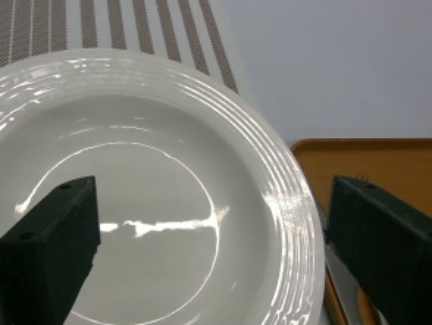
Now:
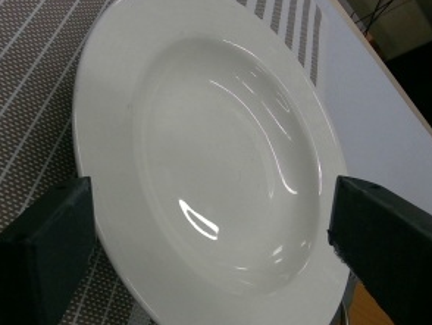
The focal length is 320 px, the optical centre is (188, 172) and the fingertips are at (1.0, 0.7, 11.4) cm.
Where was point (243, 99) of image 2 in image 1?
[143, 141]
